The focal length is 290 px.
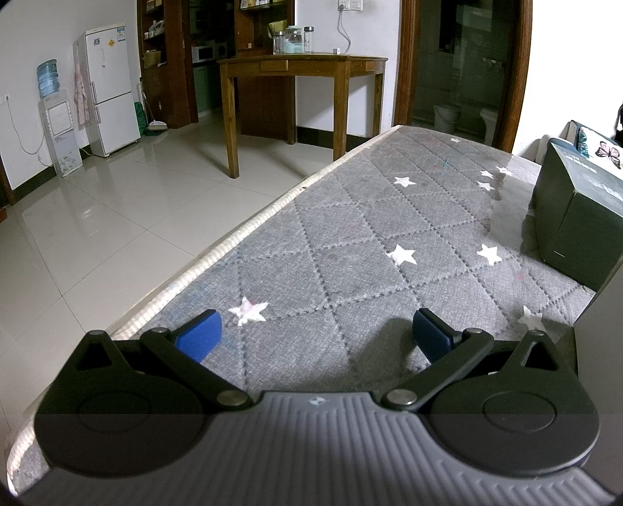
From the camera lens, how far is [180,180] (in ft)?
6.080

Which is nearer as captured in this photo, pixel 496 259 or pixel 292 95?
pixel 496 259

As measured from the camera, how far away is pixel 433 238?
0.225 meters

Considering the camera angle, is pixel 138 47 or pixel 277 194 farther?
pixel 138 47

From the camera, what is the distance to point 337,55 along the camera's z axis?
112.3cm

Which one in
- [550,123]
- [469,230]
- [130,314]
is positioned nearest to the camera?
[130,314]

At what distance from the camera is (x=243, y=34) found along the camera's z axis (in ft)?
6.951

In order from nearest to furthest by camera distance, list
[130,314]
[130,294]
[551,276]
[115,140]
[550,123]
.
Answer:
[130,314] → [551,276] → [130,294] → [550,123] → [115,140]

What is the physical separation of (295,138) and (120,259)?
1707mm

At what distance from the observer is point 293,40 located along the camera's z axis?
165.3 centimetres

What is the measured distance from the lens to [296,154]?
219.3 centimetres

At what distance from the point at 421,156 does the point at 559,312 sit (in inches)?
11.14

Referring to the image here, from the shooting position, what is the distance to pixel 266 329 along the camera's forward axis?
156 mm

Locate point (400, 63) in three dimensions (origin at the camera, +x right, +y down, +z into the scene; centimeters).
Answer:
(56.5, -122.0, 166.9)

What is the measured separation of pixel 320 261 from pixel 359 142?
211.4 centimetres

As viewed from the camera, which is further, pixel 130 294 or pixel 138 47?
pixel 138 47

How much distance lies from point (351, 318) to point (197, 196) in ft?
5.630

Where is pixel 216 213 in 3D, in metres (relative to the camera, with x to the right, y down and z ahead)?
(-0.558, -0.152, 1.515)

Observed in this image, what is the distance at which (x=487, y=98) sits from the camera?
8.937 ft

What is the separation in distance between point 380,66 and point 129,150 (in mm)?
2603

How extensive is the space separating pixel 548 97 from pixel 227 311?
214.4 cm

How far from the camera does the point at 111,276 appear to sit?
1096mm

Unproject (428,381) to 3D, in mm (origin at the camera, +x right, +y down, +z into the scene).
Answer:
(30, 38, 67)
